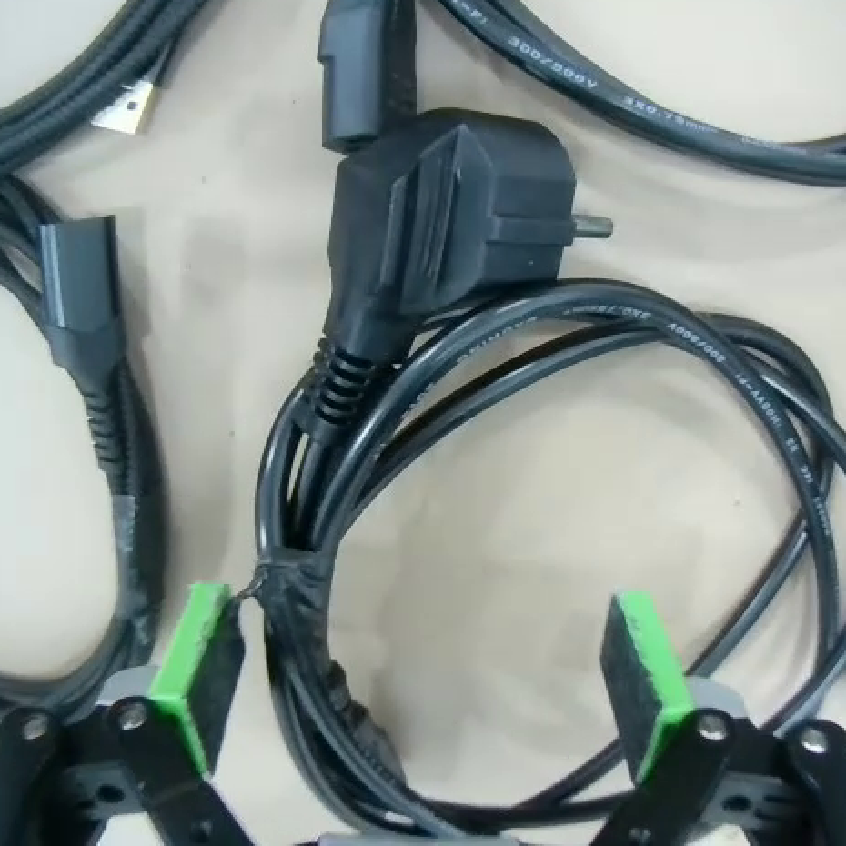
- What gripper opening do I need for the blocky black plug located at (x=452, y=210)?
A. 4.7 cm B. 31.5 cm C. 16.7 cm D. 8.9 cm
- A
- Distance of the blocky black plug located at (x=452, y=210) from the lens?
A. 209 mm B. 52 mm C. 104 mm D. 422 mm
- C
